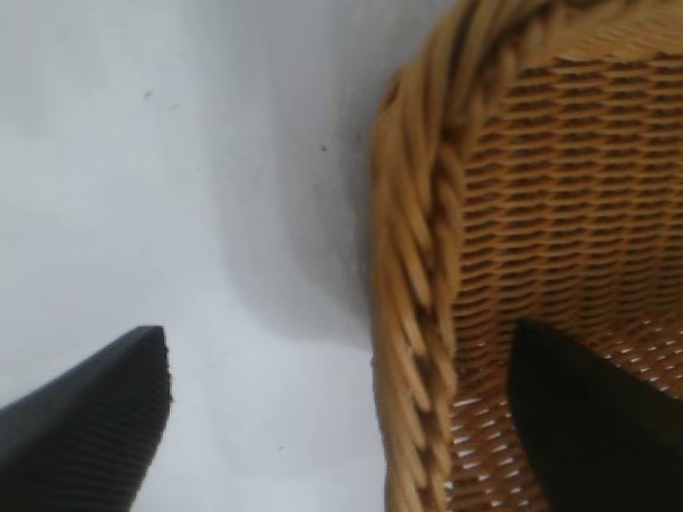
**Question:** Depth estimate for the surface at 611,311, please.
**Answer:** Approx. 26.8 cm

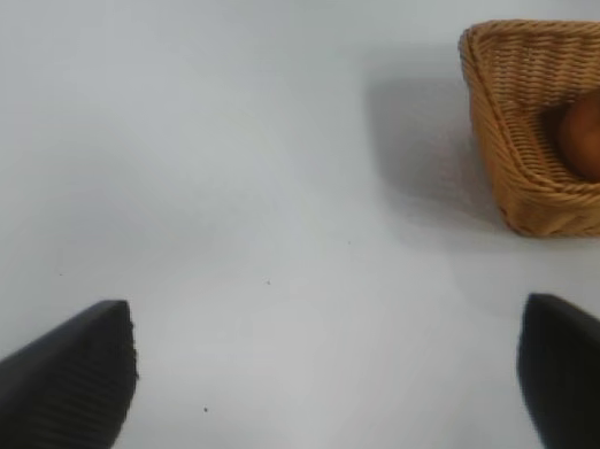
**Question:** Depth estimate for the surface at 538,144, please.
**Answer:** Approx. 50.0 cm

